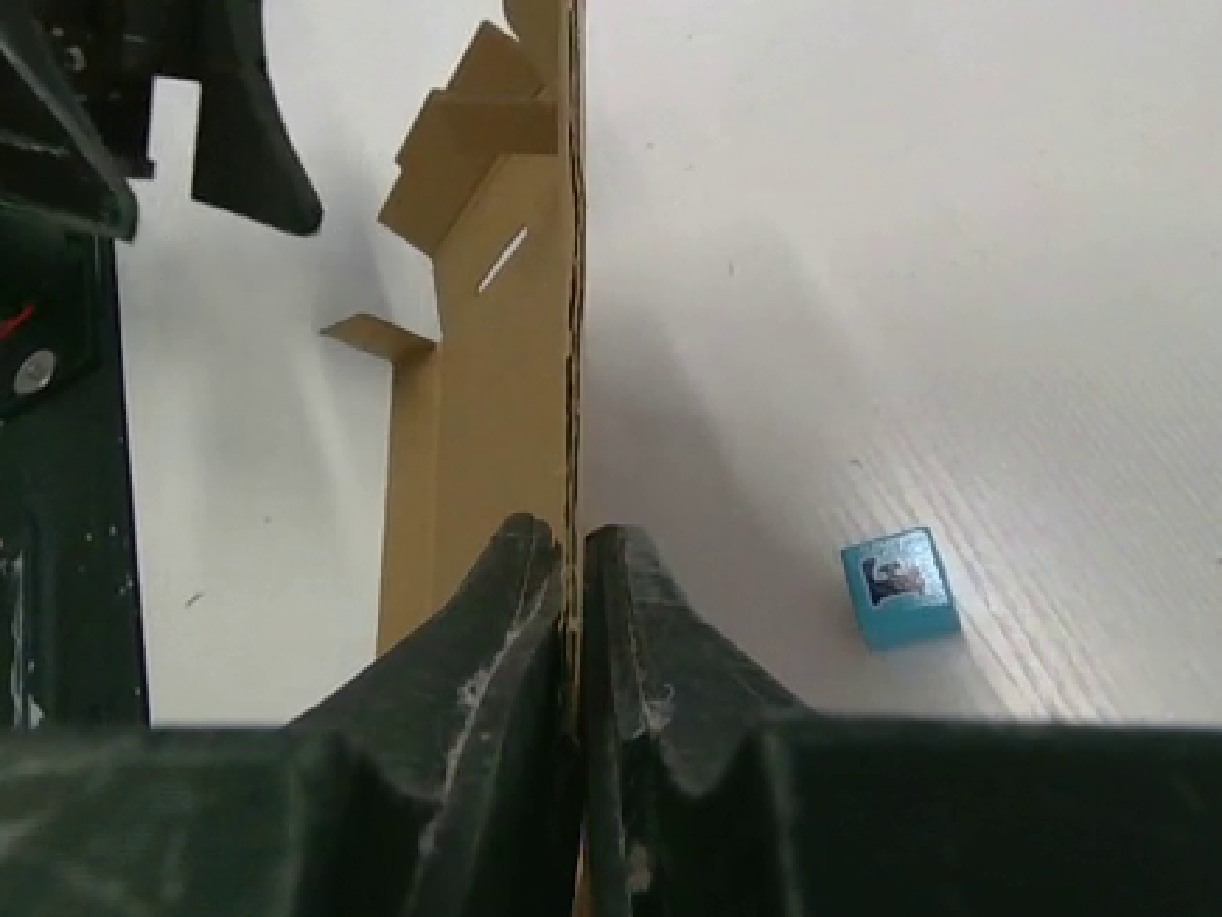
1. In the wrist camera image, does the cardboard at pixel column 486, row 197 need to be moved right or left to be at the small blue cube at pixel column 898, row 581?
right
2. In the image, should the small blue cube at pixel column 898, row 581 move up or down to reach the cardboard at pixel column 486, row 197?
up
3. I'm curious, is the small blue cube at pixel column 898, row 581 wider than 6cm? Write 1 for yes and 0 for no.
0
